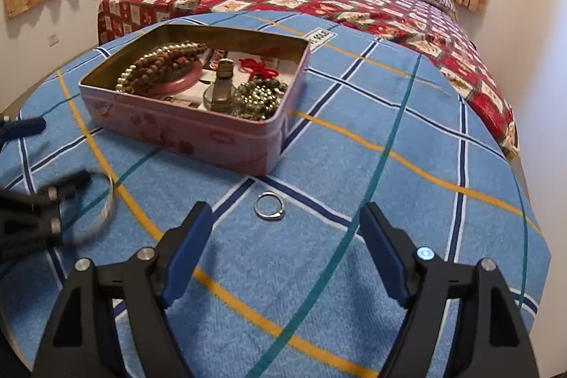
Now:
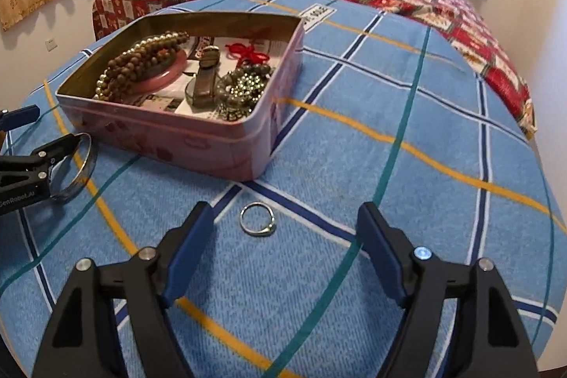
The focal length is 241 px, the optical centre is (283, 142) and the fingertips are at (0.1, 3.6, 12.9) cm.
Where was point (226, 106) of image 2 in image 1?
[241, 112]
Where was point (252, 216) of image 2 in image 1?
[265, 203]
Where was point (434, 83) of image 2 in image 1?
[421, 104]
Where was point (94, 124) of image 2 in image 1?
[116, 116]
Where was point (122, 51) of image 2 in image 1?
[144, 54]
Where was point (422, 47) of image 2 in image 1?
[412, 72]
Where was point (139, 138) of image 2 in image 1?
[163, 131]
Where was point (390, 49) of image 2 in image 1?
[383, 73]
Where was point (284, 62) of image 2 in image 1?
[296, 79]
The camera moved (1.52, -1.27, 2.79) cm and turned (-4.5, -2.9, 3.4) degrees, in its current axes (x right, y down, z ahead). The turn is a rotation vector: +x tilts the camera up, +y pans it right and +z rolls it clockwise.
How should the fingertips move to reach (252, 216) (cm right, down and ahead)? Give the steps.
In image 1: (265, 203)
Lens distortion: small
Without the rotation = (265, 203) rotated by (4.5, 2.9, -3.4) degrees = (280, 184)
Disparity in y = 184 − 216 = -32 px
Pixels from centre = 184 − 142 = 42 px
Depth = (focal length × move down − pixels from centre × move ahead) / disparity = (241 × (-1.27) − 42 × 2.79) / (-32) = (-306.07 − 117.18) / (-32) = -423.25 / (-32) = 13.2 cm
Right of the camera ≈ -1.8 cm
Down from the camera ≈ 4.2 cm
From the fingertips = (right, down, depth) − fingertips = (-1.8, 4.2, 13.2) − (0.1, 3.6, 12.9) = (-1.9, 0.6, 0.3) cm
Between the fingers? yes
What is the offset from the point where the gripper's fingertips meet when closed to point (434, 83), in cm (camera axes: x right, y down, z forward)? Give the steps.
In image 1: (421, 104)
Lens distortion: too large to triangulate
Estimated depth ≈ 20.6 cm
Right of the camera ≈ 15.4 cm
Down from the camera ≈ -6.1 cm
From the fingertips = (right, down, depth) − fingertips = (15.4, -6.1, 20.6) − (0.1, 3.6, 12.9) = (15.3, -9.7, 7.7) cm
Between the fingers? no
